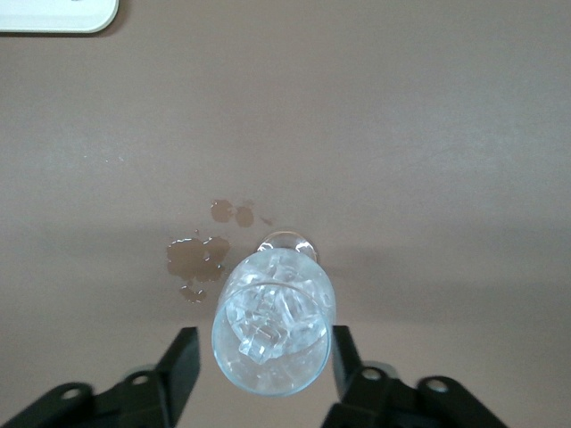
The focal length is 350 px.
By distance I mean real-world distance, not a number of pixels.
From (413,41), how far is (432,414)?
358 millimetres

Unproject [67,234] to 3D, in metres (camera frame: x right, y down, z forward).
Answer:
(-0.247, 0.022, 0.385)

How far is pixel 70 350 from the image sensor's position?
0.396 metres

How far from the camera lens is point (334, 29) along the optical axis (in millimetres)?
354

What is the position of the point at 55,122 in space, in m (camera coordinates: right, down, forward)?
(-0.254, -0.102, 0.375)

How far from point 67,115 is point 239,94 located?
19.1 cm

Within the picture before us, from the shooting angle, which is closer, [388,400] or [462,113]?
[388,400]

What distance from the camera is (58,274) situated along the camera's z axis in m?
0.389

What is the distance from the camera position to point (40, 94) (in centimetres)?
37.3

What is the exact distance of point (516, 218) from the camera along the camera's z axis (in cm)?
36.1

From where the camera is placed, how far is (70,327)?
39.4 cm

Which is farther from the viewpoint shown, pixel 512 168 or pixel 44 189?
pixel 44 189

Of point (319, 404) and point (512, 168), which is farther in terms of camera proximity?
point (319, 404)

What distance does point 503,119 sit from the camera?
1.159ft

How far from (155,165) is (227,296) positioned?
9.23 inches

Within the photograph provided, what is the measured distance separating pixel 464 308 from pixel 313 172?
0.219m

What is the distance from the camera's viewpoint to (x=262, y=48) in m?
0.359

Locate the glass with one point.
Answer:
(294, 370)
